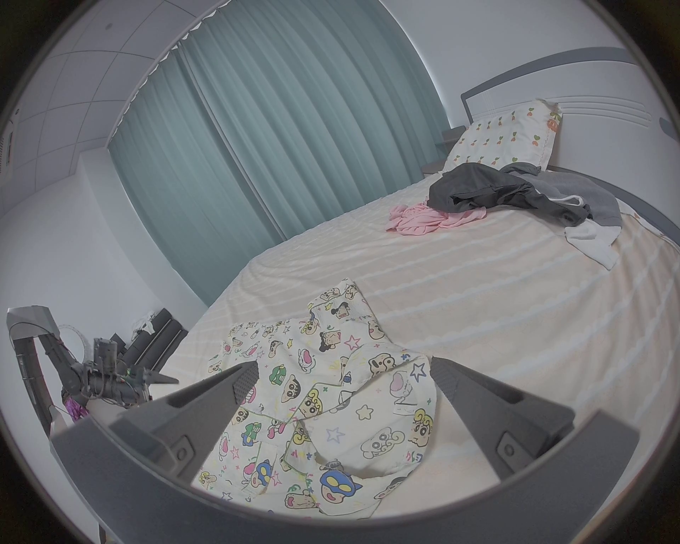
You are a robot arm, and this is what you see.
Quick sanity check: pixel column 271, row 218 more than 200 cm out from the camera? no
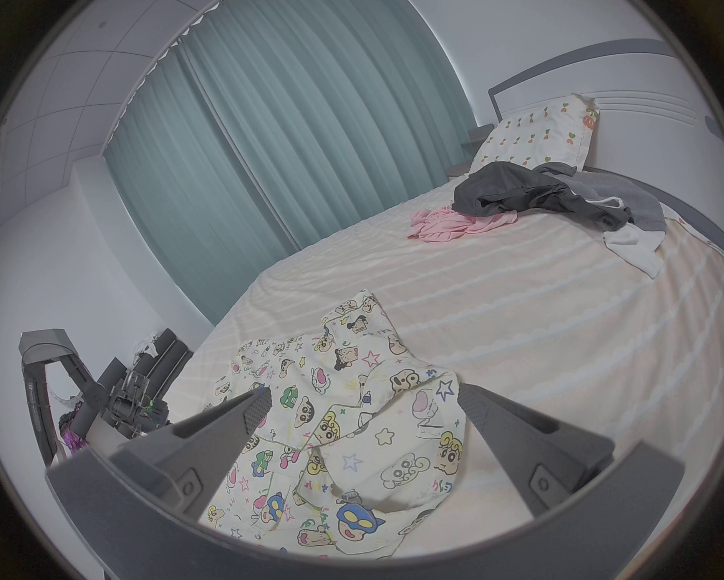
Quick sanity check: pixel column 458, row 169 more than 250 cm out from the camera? no
